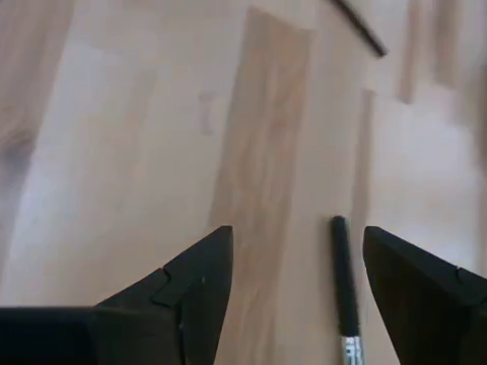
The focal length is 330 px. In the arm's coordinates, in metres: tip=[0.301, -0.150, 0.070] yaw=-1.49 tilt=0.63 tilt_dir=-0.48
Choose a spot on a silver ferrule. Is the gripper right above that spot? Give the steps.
Silver ferrule: at (351, 343)
Where the gripper would land: (237, 243)
Gap right in the picture: about 0.076 m
Gap up in the picture: about -0.063 m
Picture right, in the arm's axes = (cos(yaw), sin(yaw)) = (cos(-1.49), sin(-1.49)) = (0.081, -0.997)
Picture up, in the arm's axes = (-sin(yaw), cos(yaw)) = (0.997, 0.081)
Move = gap right * picture right + gap up * picture up = 0.076 * (0.081, -0.997) + (-0.063) * (0.997, 0.081) = (-0.057, -0.081) m
Target = tip + move = (0.301, -0.150) + (-0.057, -0.081) = (0.244, -0.231) m
Length of the move = sqrt((-0.057)^2 + (-0.081)^2) = 0.099 m
Lined up (within 0.02 m)? 0.099 >= 0.02, so no
